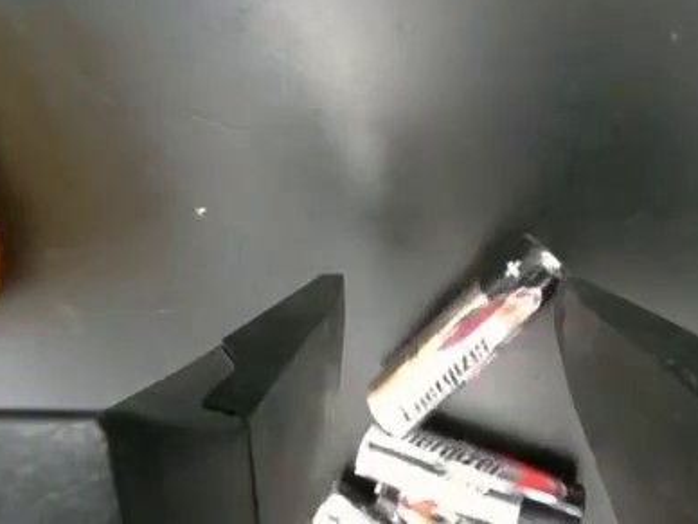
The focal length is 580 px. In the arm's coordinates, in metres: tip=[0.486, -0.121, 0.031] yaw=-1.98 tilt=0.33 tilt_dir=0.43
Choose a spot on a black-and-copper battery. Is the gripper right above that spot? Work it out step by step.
Black-and-copper battery: pixel (479, 323)
Where the gripper would land: (459, 296)
Error right in the picture ~ 0.004 m
Error up in the picture ~ -0.005 m
Picture right, in the arm's axes = (cos(yaw), sin(yaw)) = (cos(-1.98), sin(-1.98)) = (-0.398, -0.917)
Picture up, in the arm's axes = (-sin(yaw), cos(yaw)) = (0.917, -0.398)
Move = error right * picture right + error up * picture up = 0.004 * (-0.398, -0.917) + (-0.005) * (0.917, -0.398) = (-0.006, -0.002) m
Target = tip + move = (0.486, -0.121) + (-0.006, -0.002) = (0.480, -0.123) m
Length of the move = sqrt((-0.006)**2 + (-0.002)**2) = 0.006 m
Lined up (within 0.02 m)? 0.006 < 0.02, so yes
